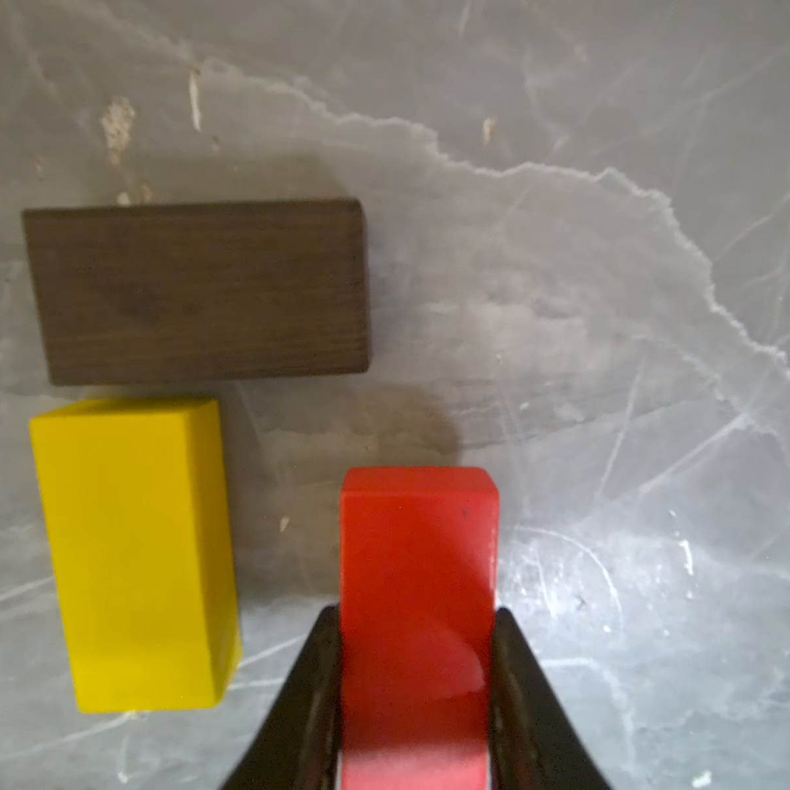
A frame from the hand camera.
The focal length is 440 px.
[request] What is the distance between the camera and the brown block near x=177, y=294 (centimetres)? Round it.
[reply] 8 cm
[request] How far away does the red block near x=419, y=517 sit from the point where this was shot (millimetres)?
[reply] 80 mm
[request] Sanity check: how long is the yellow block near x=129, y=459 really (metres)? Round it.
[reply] 0.06 m
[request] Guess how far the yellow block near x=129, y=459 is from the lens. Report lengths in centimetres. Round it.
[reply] 8 cm
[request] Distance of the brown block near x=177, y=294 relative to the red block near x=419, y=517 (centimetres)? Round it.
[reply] 6 cm
